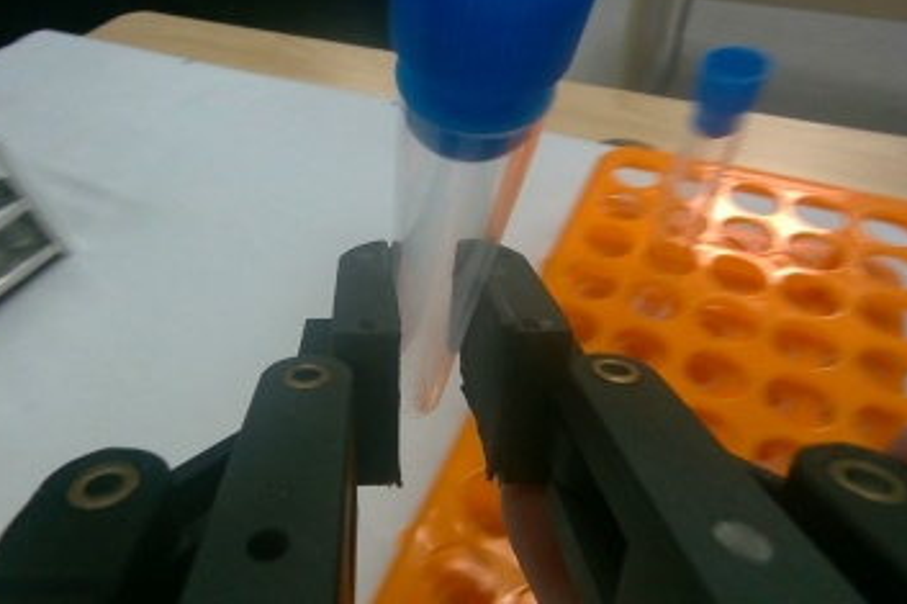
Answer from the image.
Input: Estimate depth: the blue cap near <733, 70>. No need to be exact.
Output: 14 cm.
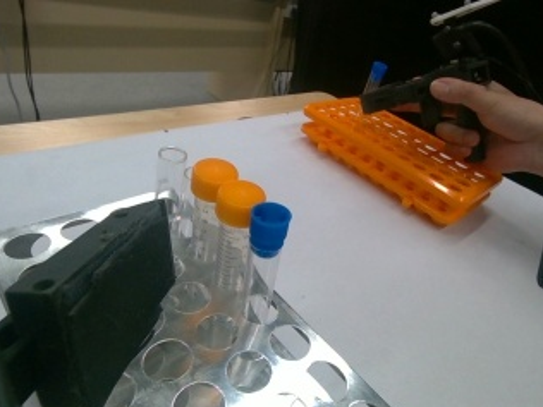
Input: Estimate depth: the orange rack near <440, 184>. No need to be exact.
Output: 40 cm.
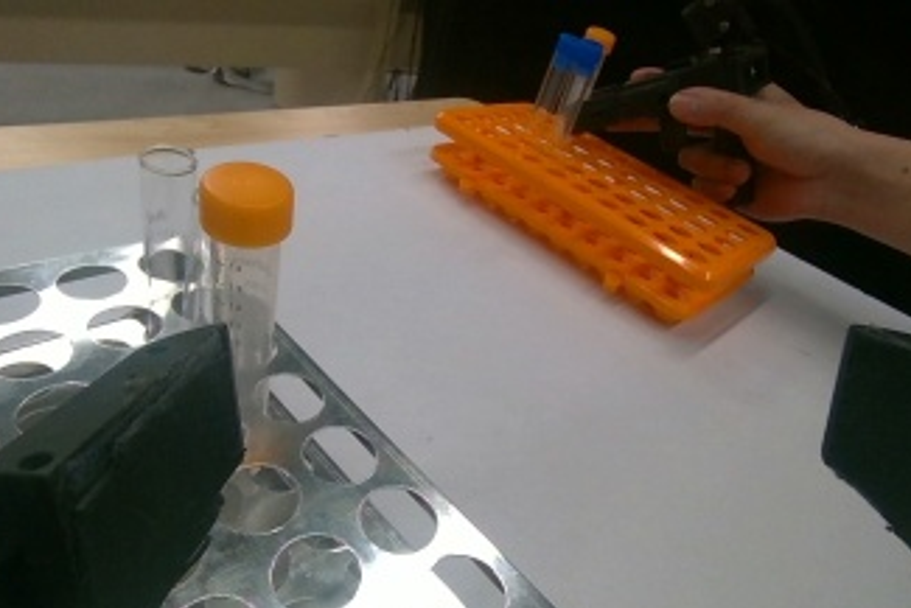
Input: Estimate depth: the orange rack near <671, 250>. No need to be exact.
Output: 37 cm.
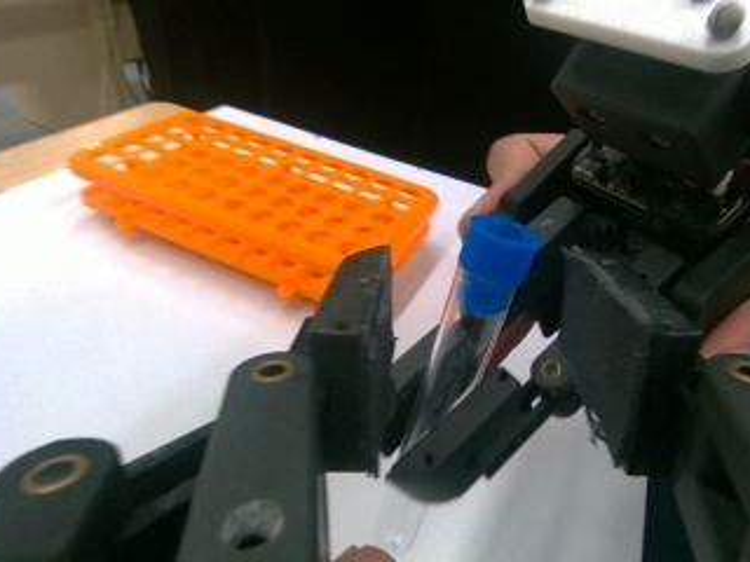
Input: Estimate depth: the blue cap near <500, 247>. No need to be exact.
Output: 10 cm.
